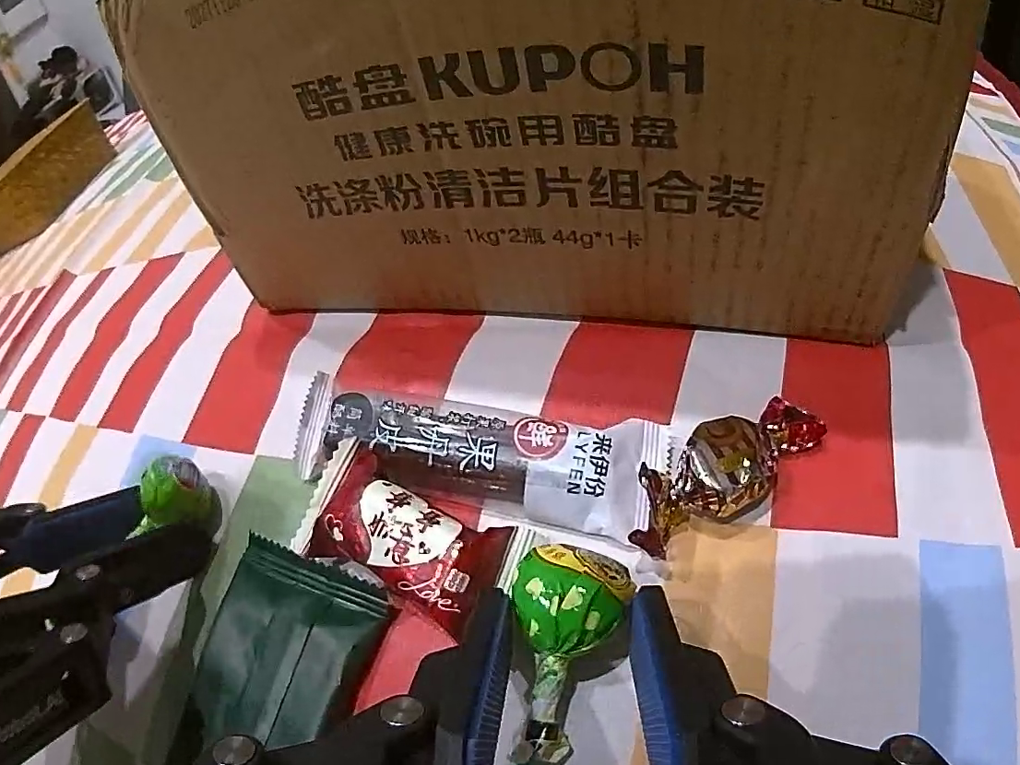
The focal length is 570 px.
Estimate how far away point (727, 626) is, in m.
0.127
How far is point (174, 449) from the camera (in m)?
0.179
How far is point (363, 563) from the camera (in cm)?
12.9
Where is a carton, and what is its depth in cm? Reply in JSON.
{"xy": [599, 67], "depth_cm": 10.3}
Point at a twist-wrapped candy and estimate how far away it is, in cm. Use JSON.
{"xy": [723, 470], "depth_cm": 13.1}
